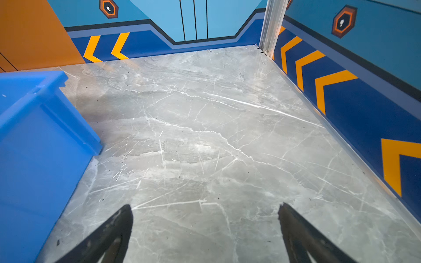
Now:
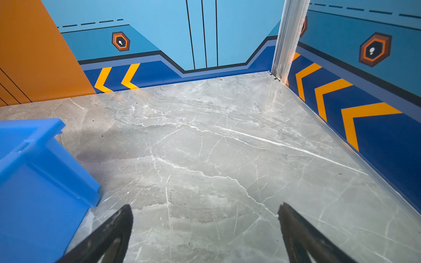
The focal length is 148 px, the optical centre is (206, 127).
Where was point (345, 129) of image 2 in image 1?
[316, 96]
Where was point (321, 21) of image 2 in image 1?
out of view
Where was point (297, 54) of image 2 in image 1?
[283, 27]
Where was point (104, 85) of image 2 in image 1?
[94, 54]
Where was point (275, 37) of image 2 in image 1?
[263, 9]
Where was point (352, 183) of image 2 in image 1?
[312, 134]
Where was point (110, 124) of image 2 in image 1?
[104, 91]
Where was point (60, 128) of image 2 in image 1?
[64, 79]
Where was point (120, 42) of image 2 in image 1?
[108, 8]
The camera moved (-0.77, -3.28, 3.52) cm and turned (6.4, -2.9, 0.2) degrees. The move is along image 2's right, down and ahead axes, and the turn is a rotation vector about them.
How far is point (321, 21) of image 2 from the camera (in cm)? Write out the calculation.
Same point in image 1: out of view, so can't triangulate
Estimated depth ≈ 31.6 cm
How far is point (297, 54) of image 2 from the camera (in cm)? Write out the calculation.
Same point in image 1: (283, 27)
Lens distortion: small, but non-square pixels can throw off triangulation
Estimated depth ≈ 40.2 cm
